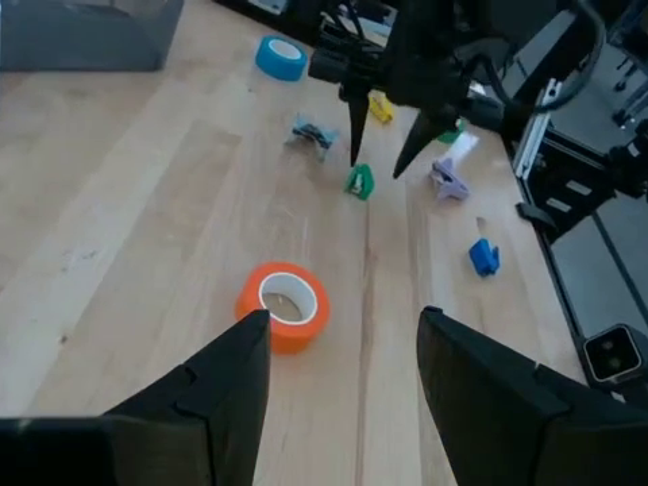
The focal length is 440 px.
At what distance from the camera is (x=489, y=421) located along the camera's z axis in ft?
0.241

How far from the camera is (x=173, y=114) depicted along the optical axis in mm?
413

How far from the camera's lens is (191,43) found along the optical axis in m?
0.507

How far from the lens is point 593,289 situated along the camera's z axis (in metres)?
2.175

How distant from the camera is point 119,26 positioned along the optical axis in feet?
1.252

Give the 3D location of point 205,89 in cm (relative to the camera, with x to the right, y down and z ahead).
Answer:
(-12.6, -16.3, 45.9)

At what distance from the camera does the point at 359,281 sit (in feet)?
1.219

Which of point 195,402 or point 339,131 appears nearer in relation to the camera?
point 195,402

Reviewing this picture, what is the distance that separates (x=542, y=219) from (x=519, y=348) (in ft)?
0.763

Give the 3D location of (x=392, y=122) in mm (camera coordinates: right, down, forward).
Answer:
(89, -160, 584)

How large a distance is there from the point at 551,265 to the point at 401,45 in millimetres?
312

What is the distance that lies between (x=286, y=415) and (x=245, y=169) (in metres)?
0.226

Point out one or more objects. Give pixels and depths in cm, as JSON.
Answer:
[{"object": "blue roll", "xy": [280, 54], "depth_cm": 52.5}, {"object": "orange tape roll", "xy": [286, 307], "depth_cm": 32.2}]

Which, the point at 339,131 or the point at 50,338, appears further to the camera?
the point at 339,131

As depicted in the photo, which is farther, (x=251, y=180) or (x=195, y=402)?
(x=251, y=180)

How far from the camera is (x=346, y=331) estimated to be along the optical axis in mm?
331

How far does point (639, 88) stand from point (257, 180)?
4.755 metres

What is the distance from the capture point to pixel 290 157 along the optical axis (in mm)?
445
